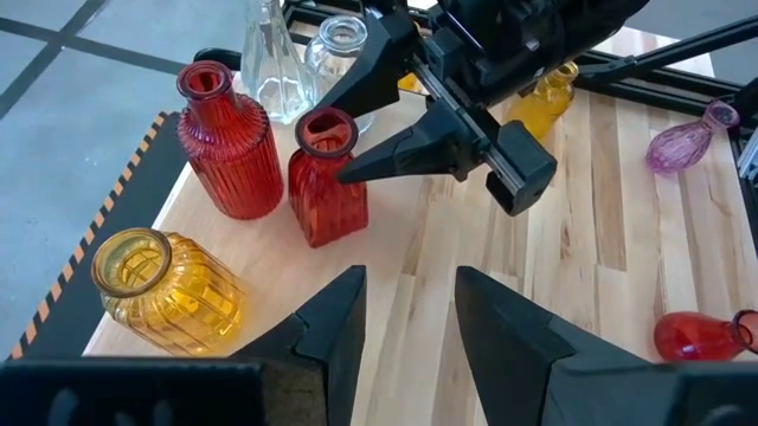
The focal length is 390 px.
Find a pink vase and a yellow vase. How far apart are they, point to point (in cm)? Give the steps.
Pink vase: at (678, 148), depth ≈ 52.7 cm
Yellow vase: at (172, 291), depth ≈ 19.6 cm
Gap in the image plane ≈ 53.6 cm
Depth gap = 52.7 - 19.6 = 33.1 cm
Total distance = sqrt(gap in the image plane^2 + depth gap^2) = sqrt(53.6^2 + 33.1^2) = 63.0 cm
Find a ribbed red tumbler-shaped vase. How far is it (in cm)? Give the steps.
Location: (225, 126)
Edge pixels: (188, 157), (268, 120)
Span in the image = sqrt((268 - 188)^2 + (157 - 120)^2) = 88 px
Physical span ≈ 5.5 cm
Distance from the camera = focal length * physical span / span in the image = 390 * 5.5 / 88 = 24.4 cm
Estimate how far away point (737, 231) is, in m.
0.532
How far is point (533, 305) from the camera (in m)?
0.078
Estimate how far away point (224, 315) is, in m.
0.241
